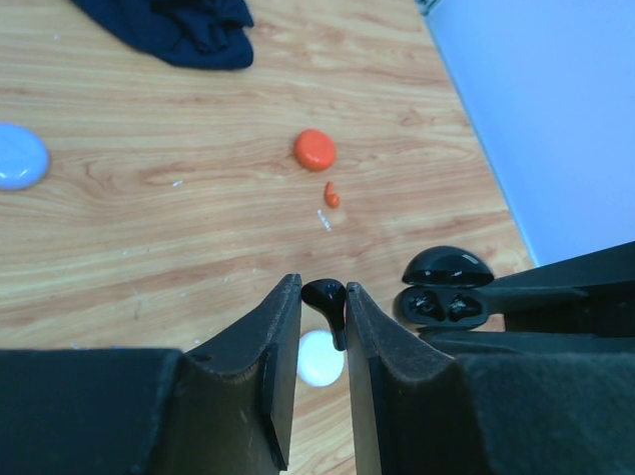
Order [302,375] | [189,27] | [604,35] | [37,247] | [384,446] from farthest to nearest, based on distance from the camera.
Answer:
[604,35] > [189,27] > [302,375] > [37,247] > [384,446]

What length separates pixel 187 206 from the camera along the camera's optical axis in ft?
1.162

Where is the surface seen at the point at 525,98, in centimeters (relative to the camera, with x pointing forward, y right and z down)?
(68.8, 37.1, -24.8)

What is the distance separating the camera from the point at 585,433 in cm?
2.9

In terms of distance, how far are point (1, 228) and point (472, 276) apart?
1.025ft

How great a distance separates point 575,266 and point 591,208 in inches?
21.04

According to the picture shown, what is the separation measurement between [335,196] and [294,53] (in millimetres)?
206

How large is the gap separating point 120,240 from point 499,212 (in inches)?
21.72

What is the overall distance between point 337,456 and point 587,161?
1.967ft

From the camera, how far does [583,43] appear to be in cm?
60.5

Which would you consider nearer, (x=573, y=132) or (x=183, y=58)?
(x=183, y=58)

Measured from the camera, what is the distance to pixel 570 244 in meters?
0.665

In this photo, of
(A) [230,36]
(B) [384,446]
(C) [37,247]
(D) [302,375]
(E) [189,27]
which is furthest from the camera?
(A) [230,36]

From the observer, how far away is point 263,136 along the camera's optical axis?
428mm

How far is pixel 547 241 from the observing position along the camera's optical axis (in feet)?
2.281

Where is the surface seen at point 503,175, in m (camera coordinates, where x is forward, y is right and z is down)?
(0.743, 0.357, -0.119)

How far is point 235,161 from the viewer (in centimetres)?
39.8

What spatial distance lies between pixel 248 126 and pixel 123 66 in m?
0.128

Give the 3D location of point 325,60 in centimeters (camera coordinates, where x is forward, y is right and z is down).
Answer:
(52.9, 1.0, -24.0)

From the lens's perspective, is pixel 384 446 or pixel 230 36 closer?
pixel 384 446

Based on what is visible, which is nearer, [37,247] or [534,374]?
[534,374]

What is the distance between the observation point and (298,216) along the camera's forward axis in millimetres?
416

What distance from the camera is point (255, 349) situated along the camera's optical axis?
8.1cm
